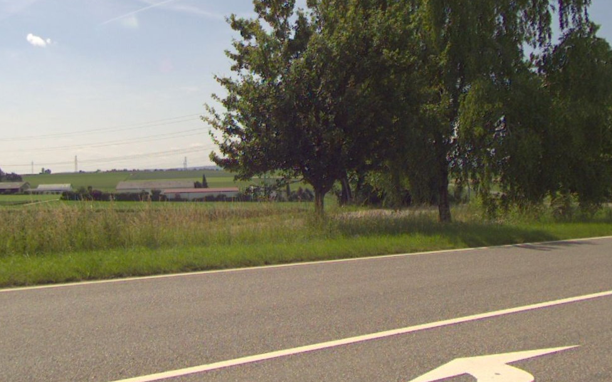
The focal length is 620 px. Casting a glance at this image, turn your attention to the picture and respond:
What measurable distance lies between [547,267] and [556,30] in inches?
677

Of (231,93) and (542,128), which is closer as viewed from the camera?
(231,93)

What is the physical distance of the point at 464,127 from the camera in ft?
74.6

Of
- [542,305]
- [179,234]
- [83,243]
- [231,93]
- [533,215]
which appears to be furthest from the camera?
[533,215]

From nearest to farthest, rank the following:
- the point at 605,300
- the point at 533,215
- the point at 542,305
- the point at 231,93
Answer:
the point at 542,305 < the point at 605,300 < the point at 231,93 < the point at 533,215

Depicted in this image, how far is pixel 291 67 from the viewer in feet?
54.1

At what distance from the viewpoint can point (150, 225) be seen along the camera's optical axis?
11645 mm

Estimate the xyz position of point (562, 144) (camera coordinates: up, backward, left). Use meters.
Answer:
(1.63, -23.80, -8.94)

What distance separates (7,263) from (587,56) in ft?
74.9

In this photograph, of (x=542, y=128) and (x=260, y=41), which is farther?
(x=542, y=128)

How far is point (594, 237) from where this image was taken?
1553cm

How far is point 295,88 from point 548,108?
44.0 ft

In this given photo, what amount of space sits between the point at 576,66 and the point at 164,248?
821 inches

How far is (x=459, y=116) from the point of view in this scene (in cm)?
2269

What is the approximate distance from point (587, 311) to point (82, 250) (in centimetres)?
673

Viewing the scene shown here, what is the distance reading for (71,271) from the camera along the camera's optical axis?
819cm

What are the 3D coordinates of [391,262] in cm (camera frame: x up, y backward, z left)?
(-111, -1053, -135)

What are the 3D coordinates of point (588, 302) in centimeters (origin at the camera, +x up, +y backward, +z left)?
(-120, -772, -314)

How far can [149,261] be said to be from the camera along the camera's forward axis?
9081 millimetres

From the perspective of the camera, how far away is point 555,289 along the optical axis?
8408 mm

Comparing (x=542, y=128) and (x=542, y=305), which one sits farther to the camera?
(x=542, y=128)

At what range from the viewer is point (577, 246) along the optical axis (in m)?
13.5

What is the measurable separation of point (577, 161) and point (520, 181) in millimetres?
3705
